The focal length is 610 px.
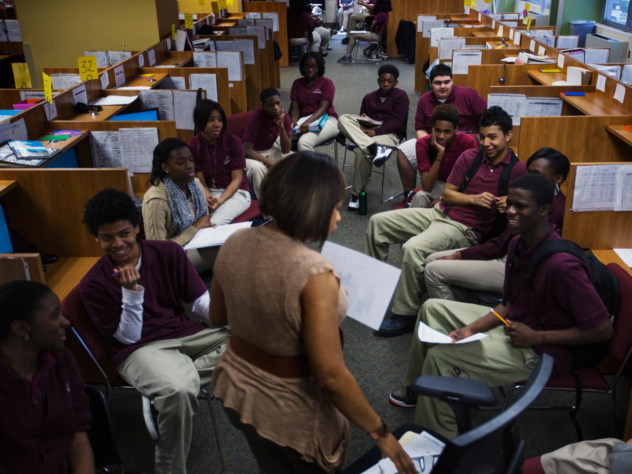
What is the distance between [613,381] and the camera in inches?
84.5

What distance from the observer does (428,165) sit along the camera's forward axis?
3.73m

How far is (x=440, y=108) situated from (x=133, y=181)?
6.07 feet

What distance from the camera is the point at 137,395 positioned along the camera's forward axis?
9.10 feet

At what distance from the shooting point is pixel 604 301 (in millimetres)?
2149

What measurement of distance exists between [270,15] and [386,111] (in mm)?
5398

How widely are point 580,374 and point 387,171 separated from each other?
3.57m

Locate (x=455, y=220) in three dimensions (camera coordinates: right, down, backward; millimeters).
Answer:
(739, -88, -3185)

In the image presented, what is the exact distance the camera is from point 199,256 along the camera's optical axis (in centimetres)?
290

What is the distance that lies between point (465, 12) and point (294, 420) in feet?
34.1

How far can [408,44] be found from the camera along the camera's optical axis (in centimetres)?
1039

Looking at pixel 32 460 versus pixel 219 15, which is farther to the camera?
pixel 219 15

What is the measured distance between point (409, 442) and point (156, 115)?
3.19m

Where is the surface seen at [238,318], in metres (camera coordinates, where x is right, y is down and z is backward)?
(-0.17, 0.18, -1.34)

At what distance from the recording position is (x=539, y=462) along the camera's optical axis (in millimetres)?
1772

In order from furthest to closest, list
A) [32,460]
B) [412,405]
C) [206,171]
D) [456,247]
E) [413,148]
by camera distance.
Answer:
[413,148]
[206,171]
[456,247]
[412,405]
[32,460]

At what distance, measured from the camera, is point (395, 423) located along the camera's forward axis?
2.51m

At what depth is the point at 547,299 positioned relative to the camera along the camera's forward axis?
205 centimetres

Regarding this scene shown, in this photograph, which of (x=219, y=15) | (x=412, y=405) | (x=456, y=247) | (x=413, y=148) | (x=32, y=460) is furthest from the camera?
(x=219, y=15)

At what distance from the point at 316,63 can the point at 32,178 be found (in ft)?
9.78

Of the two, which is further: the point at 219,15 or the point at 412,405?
the point at 219,15

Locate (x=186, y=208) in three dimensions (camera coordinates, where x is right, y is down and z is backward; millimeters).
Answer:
(-632, -139, -2976)
